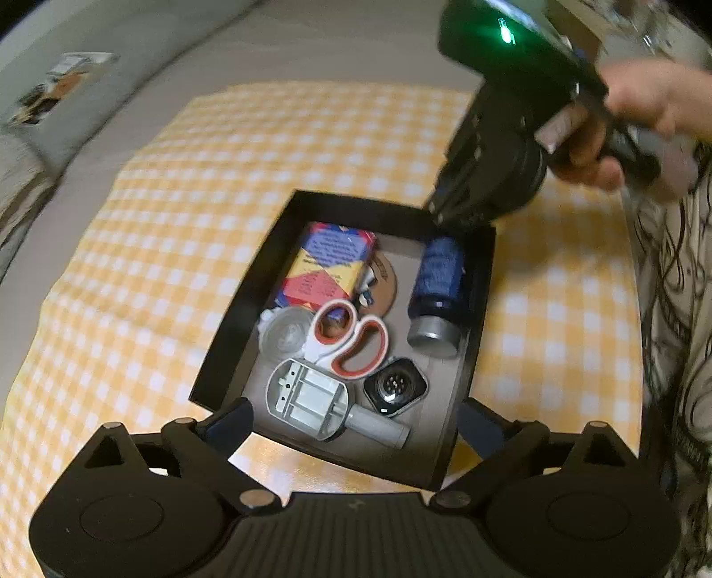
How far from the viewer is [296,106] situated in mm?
451

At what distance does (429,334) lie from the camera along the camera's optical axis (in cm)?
22.9

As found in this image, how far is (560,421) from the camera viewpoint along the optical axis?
0.230 meters

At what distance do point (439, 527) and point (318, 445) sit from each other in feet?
0.688

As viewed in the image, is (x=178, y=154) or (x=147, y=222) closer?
(x=147, y=222)

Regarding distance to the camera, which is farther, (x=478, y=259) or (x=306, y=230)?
(x=306, y=230)

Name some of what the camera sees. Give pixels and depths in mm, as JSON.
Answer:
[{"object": "watch", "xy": [394, 392], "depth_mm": 249}]

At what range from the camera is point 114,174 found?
1.503ft

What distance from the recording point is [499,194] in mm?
151

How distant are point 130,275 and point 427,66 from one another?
615 mm

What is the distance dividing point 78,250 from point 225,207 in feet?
0.951

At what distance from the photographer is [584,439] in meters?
0.074

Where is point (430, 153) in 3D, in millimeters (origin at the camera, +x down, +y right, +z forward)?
(-214, 94, 367)

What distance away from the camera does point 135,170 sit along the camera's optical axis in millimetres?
424

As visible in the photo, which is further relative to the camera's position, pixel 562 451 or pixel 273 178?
pixel 273 178

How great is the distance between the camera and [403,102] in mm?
424

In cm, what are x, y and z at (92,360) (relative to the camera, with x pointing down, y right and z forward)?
(4.3, -31.9, 31.0)

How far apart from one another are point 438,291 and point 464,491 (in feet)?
0.610
